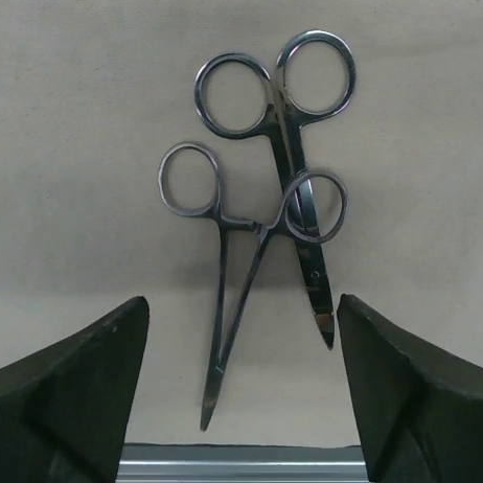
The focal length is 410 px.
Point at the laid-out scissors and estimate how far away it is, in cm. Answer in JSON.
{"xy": [282, 121], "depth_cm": 14.2}
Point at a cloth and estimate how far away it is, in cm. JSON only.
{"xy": [59, 83], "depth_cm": 13.6}
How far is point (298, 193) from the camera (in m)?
0.154
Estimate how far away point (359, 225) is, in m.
0.160
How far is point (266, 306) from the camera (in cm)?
17.9
